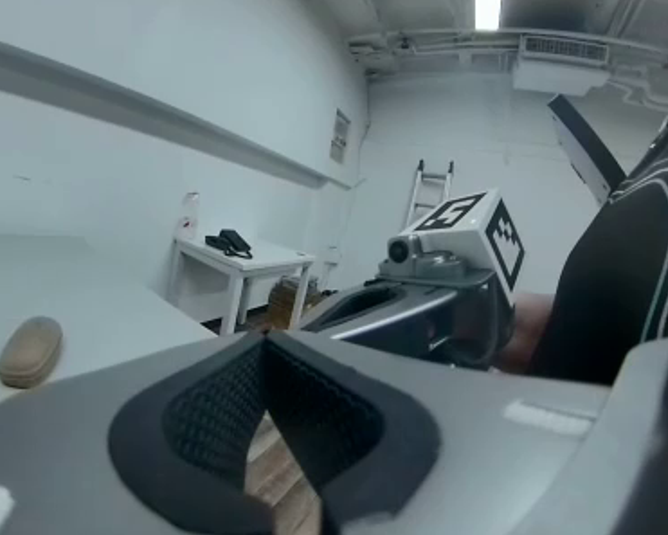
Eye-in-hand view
Camera-wise, the surface at (x=103, y=190) or the surface at (x=362, y=69), which is closer?
The surface at (x=103, y=190)
distance from camera to the surface at (x=343, y=208) in centimeters?
Around 285 cm
Work out whether the surface at (x=240, y=145) or the surface at (x=364, y=117) is the more distant one.
The surface at (x=364, y=117)
Distance from camera to the surface at (x=481, y=98): does it exceed 100 cm? Yes or no?
Yes
Estimate how far from the lens the surface at (x=359, y=202) is. [centimeters]
Around 291 cm
